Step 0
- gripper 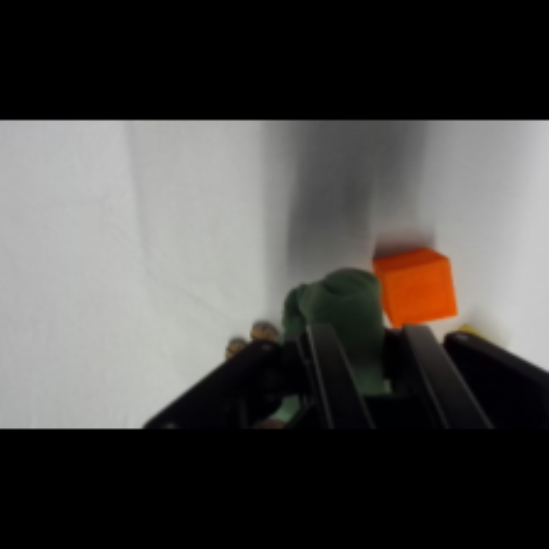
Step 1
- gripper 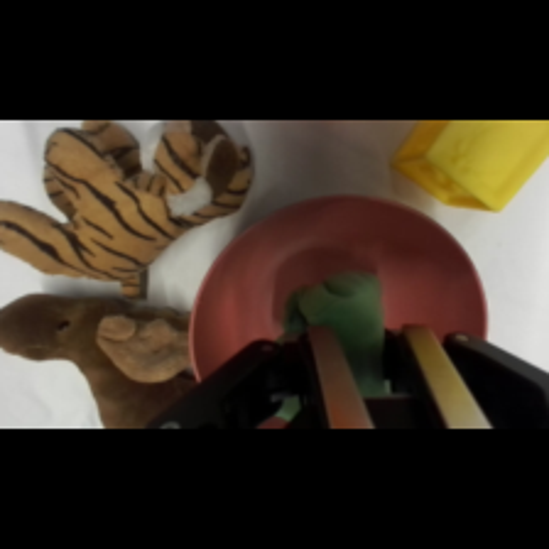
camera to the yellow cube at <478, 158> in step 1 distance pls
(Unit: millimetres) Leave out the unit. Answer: 159
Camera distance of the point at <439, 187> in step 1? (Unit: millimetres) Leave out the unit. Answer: 187
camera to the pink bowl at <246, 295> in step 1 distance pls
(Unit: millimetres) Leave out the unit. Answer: 213
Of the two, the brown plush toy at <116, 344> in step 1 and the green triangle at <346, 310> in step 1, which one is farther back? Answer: brown plush toy
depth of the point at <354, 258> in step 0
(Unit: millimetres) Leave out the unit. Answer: 312
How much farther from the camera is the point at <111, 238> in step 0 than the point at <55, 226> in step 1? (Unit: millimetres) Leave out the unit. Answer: 177
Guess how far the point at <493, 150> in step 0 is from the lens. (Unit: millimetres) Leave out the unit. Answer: 274
